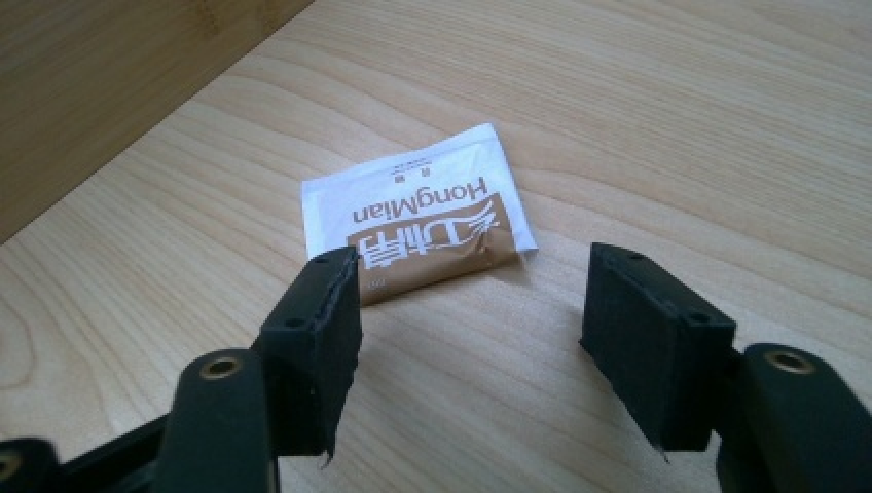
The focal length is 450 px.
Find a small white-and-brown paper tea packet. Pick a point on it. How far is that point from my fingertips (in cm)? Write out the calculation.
Where the fingertips would meet: at (470, 272), depth ≈ 11.2 cm
Small white-and-brown paper tea packet: at (418, 212), depth ≈ 12.4 cm
Forward = object depth - fingertip depth = 12.4 - 11.2 = 1.2 cm
Right of the fingertips ≈ -1.3 cm
Down from the fingertips ≈ -1.6 cm
Straight-line distance = √(forward² + right² + down²) = √(1.2² + (-1.3)² + (-1.6)²) = 2.4 cm
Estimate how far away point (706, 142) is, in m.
0.136
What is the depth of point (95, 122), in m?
0.146
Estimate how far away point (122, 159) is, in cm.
15.5
